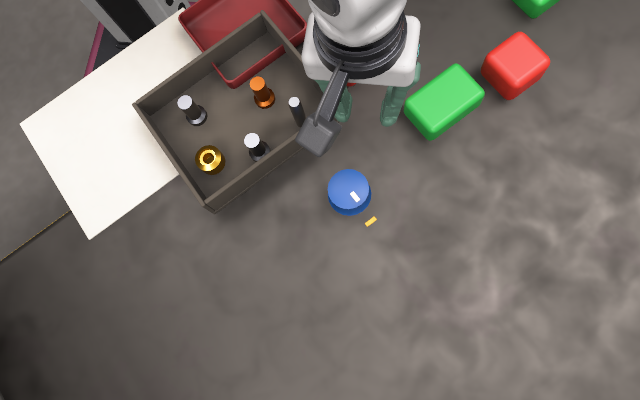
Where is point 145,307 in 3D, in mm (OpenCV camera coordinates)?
(-229, 141, 650)

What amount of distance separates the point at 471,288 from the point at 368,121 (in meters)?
0.256

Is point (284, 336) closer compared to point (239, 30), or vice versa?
point (284, 336)

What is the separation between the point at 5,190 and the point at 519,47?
156.0 cm

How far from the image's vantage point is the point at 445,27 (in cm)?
69.5

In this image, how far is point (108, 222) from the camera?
68.1cm

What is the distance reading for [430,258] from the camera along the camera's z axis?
2.043ft

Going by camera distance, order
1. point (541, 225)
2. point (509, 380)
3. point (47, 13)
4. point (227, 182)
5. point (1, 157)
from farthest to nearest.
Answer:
point (47, 13) → point (1, 157) → point (227, 182) → point (541, 225) → point (509, 380)

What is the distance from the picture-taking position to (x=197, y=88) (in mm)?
705

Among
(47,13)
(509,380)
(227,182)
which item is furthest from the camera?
(47,13)

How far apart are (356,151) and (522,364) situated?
13.04 inches

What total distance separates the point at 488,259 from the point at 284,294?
25.9 centimetres

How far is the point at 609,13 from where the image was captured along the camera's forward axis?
67.2 centimetres

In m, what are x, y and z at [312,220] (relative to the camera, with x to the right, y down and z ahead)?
(-0.010, 0.027, 0.652)

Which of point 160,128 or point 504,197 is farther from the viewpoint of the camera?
point 160,128

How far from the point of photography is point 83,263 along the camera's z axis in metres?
0.674

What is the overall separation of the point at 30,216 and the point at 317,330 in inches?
50.20

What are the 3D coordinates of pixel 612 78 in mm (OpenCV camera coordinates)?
(384, -160, 651)

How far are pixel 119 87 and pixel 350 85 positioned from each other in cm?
34.1

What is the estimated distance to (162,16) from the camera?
1.174m

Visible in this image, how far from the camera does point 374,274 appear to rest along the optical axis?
626 mm

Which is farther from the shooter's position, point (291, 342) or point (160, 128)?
point (160, 128)

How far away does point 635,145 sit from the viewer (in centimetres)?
62.7
